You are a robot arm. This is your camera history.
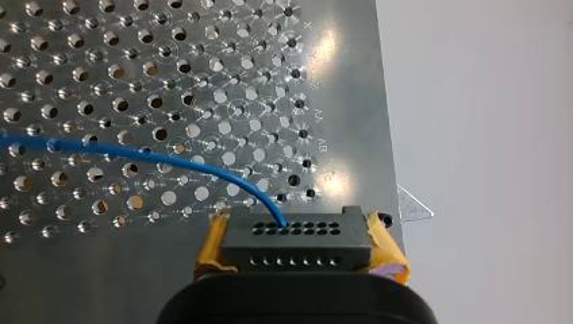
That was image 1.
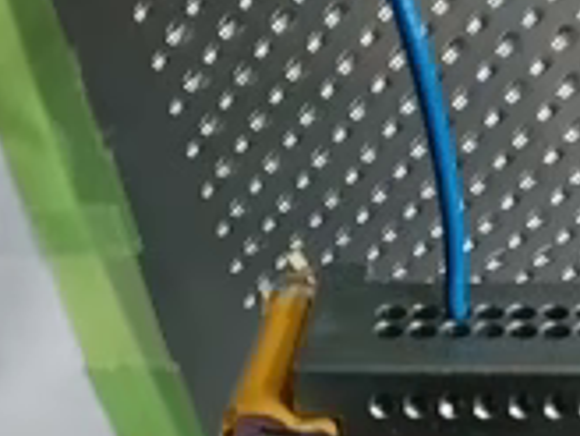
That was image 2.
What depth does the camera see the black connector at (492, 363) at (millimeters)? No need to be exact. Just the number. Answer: 110
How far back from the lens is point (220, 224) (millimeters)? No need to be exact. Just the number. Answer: 455
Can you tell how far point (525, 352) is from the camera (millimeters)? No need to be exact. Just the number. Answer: 111
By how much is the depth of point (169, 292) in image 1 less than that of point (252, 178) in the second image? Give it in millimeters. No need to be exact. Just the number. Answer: 184
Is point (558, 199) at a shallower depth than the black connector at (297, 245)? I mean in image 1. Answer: No.
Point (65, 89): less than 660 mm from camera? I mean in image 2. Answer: Yes.
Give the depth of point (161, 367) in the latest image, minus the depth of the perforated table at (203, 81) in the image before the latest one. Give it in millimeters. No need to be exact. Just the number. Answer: 252
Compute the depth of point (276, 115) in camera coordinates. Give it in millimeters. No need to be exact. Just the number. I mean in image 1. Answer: 265
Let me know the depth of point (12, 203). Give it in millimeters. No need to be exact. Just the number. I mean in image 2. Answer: 469
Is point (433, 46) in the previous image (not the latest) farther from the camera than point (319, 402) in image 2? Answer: Yes.
